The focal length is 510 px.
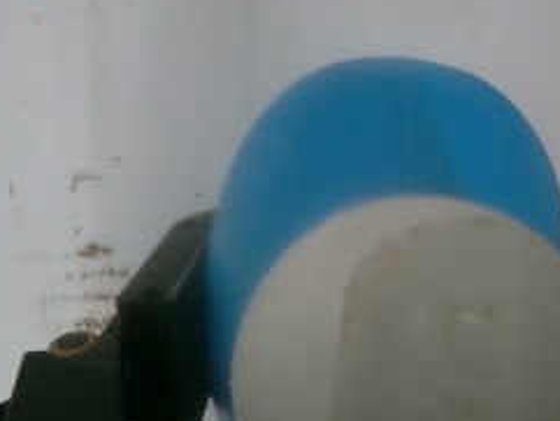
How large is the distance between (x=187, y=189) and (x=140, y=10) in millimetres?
81

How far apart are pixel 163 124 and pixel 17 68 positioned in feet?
0.234

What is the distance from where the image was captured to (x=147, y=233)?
238mm

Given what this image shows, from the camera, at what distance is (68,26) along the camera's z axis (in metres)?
0.235

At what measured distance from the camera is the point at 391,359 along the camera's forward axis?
0.058 meters

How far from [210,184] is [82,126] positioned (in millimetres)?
64

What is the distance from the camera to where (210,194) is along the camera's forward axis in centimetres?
23.4

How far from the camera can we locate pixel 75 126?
23.8 cm

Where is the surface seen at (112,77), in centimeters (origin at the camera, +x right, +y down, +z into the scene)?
(-7.5, -5.9, 23.5)

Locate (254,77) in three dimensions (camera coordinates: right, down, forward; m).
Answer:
(-0.011, -0.059, 0.228)

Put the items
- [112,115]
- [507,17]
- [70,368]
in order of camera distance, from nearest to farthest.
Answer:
[70,368], [507,17], [112,115]

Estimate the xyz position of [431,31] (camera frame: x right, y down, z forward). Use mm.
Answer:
(66, -78, 218)

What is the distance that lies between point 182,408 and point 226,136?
0.166 metres

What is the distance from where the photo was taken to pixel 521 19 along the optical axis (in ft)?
0.703

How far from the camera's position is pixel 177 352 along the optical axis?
76mm

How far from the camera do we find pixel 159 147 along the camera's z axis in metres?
0.234

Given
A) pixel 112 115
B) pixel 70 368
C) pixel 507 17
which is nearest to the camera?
pixel 70 368

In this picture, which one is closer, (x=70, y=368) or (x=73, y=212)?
(x=70, y=368)

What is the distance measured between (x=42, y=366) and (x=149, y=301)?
1.6 centimetres

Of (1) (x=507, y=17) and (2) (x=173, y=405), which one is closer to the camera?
(2) (x=173, y=405)

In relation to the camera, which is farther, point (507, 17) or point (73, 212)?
point (73, 212)

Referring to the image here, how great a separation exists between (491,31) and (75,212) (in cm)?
20.4

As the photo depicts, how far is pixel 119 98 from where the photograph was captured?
0.771 feet
